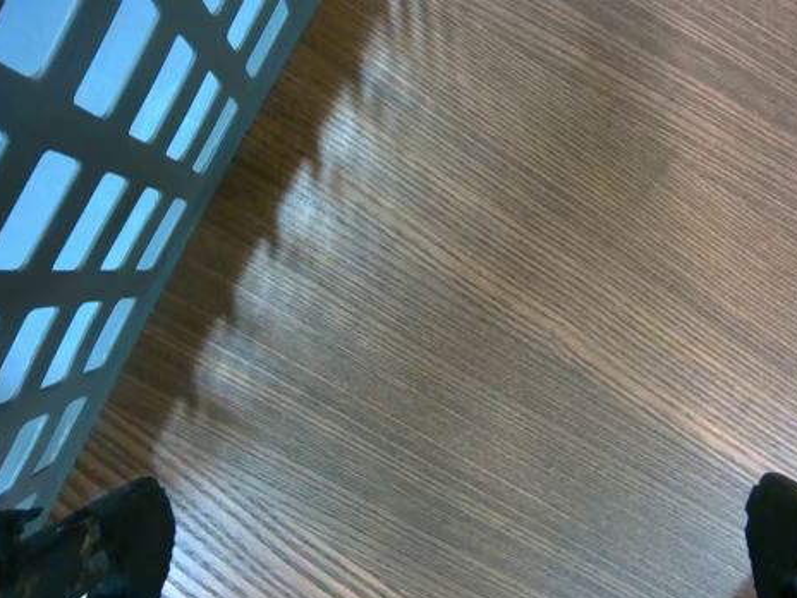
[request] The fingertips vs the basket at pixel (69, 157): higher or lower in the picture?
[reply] Lower
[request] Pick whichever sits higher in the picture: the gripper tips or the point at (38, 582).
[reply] The gripper tips
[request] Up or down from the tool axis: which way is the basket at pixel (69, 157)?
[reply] Up
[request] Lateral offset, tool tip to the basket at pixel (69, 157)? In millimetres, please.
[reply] 101 millimetres to the left
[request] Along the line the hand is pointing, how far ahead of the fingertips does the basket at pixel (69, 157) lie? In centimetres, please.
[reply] Roughly 7.4 centimetres
